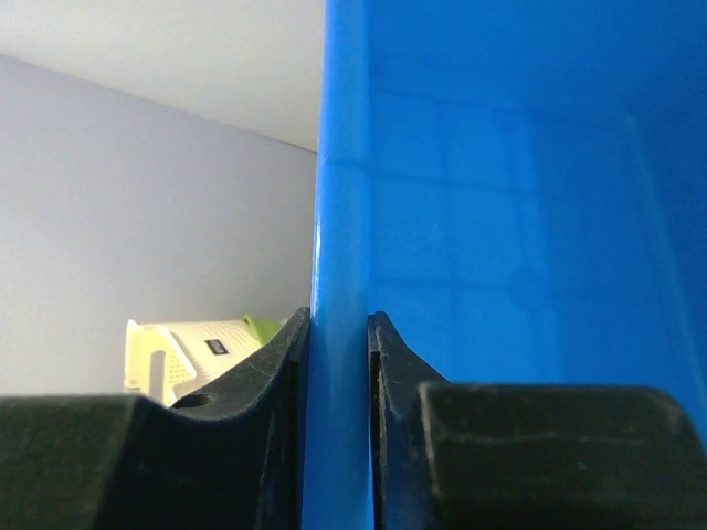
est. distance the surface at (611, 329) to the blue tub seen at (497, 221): 0.09 m
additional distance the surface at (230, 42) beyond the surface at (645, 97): 0.34 m
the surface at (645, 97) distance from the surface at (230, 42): 0.54 m
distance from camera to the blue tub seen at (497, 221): 0.25 m
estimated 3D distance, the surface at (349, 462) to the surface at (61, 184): 0.88 m
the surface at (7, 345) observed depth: 0.74 m
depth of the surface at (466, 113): 0.27 m
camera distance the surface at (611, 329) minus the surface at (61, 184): -0.54 m
